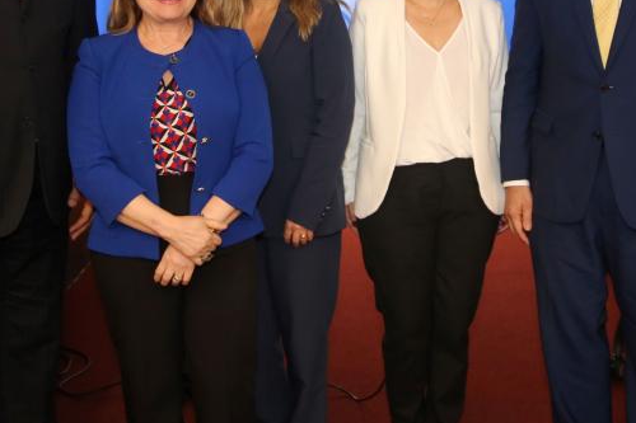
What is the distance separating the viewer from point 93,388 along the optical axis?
150 inches

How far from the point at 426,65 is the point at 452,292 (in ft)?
1.99

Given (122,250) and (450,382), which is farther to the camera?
(450,382)

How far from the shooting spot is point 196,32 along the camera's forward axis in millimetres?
2272

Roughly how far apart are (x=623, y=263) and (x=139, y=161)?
122 centimetres

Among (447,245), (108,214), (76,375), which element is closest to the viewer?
(108,214)

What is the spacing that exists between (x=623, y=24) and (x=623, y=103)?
0.64 ft

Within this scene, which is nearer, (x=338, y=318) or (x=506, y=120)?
(x=506, y=120)

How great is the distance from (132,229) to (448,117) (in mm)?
836

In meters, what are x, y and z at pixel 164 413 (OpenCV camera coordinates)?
(-0.35, 0.46, 2.36)

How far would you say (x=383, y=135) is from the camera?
2.50 meters

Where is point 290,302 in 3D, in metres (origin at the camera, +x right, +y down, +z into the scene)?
(-0.07, 0.24, 2.65)

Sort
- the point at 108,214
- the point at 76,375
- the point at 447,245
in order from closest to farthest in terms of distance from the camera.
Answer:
1. the point at 108,214
2. the point at 447,245
3. the point at 76,375

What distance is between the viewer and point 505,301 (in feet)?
15.8

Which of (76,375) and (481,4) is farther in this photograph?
(76,375)

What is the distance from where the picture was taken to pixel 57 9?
2.38 metres

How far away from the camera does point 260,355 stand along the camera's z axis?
277 centimetres

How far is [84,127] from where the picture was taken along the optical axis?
2.21 metres

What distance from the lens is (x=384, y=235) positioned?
2564mm

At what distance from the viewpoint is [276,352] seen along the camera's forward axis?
2810 mm

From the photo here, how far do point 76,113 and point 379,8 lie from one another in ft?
2.65

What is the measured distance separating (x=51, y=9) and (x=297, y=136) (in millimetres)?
666

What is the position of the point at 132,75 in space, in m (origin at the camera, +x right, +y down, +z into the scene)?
(-0.41, -0.30, 2.20)
